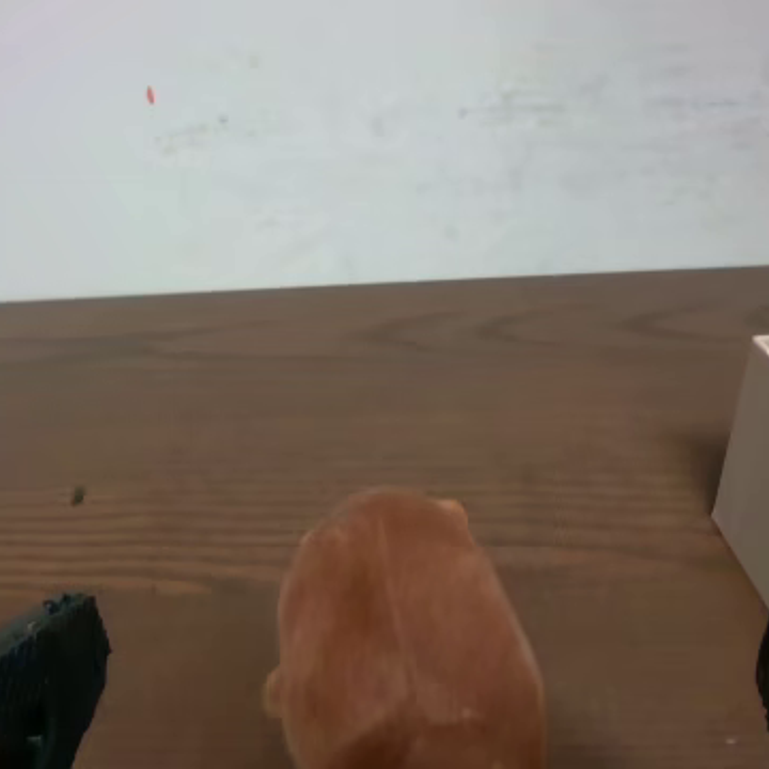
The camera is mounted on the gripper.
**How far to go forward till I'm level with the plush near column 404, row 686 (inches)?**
Approximately 2.8 in.

